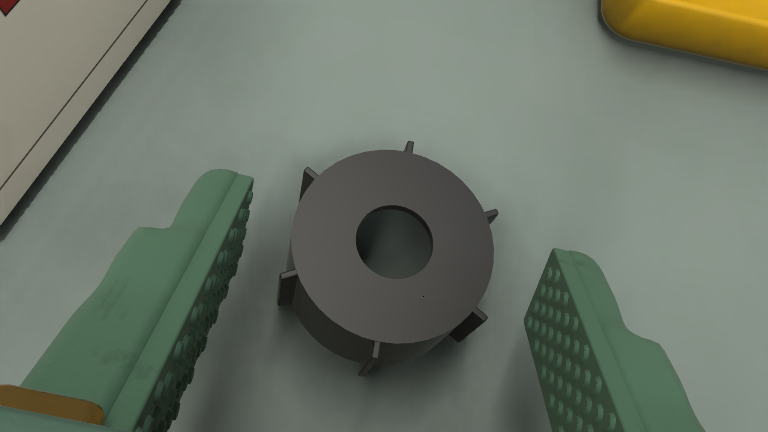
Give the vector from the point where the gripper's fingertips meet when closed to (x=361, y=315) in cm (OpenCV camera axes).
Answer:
(-0.7, 1.4, 0.1)

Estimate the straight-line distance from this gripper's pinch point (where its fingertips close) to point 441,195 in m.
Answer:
0.02

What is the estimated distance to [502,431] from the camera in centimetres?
17.3

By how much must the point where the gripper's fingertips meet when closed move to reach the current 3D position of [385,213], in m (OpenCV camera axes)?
(-0.002, -0.008, 0.038)

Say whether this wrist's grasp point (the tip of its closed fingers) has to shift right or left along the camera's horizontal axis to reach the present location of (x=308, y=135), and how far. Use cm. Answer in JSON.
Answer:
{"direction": "left", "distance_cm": 2.3}

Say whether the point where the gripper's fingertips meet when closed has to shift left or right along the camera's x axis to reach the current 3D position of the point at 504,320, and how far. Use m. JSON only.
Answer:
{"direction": "right", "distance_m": 0.029}

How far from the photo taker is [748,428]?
0.606ft

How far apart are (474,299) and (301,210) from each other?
44 mm

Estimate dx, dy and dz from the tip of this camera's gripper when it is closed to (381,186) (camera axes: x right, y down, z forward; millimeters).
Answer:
(-3, -15, 13)

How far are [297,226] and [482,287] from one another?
44mm

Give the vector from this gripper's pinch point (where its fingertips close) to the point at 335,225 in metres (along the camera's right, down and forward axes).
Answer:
(-0.013, -0.006, 0.008)

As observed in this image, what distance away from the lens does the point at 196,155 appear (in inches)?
7.37

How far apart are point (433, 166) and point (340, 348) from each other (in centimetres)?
4.9

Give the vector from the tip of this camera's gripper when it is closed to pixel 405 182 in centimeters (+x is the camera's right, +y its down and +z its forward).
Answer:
(0.3, -1.6, 1.5)

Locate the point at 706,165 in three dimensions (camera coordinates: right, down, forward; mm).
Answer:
(98, -15, 215)

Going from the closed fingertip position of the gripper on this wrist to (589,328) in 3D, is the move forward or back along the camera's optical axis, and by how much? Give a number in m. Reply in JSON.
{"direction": "back", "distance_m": 0.028}

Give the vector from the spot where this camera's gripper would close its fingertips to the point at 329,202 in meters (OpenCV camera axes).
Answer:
(-0.015, -0.011, 0.009)

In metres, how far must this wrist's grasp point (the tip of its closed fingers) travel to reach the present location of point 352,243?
0.01

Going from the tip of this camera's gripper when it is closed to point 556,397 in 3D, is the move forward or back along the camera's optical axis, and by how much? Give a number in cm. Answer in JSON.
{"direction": "back", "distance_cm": 2.3}

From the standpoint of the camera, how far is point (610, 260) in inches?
7.74
